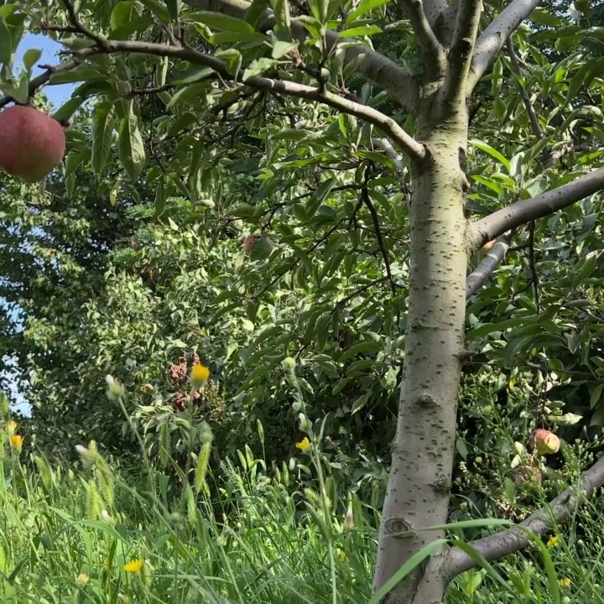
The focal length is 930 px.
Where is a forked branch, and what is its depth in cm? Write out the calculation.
Pixel: (279, 88)
Edge pixels: (102, 40), (424, 149)
Apparent size = sqrt((424 - 102)^2 + (149 - 40)^2) = 340 px
Real size: about 42.6 cm
Distance = focal length * real size / apparent size = 930 * 42.6 / 340 = 116.5 cm
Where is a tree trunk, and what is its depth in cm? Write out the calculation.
Pixel: (429, 356)
Edge pixels: (408, 602), (447, 103)
Apparent size = sqrt((447 - 408)^2 + (602 - 103)^2) = 501 px
Real size: about 67.8 cm
Distance = focal length * real size / apparent size = 930 * 67.8 / 501 = 125.9 cm
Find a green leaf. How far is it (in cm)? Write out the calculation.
Pixel: (101, 137)
Edge pixels: (99, 174), (103, 100)
Apparent size = sqrt((103 - 99)^2 + (174 - 100)^2) = 74 px
Real size: about 9.3 cm
Distance = focal length * real size / apparent size = 930 * 9.3 / 74 = 116.9 cm
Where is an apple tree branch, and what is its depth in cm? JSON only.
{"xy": [581, 489], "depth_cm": 131.3}
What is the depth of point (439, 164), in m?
1.32
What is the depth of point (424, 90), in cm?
138.1
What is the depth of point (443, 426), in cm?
124.3
